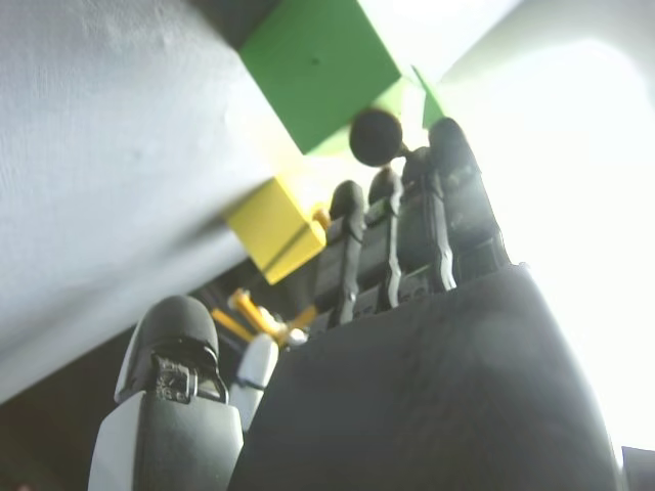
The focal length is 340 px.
How far into the scene is the spot at pixel (194, 41), counting from the camera? Tell me briefly. 145 millimetres.
The spot at pixel (106, 239) closer than 100 millimetres to the lens? No.
Which one's further back, the spot at pixel (496, 144) or the spot at pixel (288, 232)? Tell me briefly. The spot at pixel (496, 144).
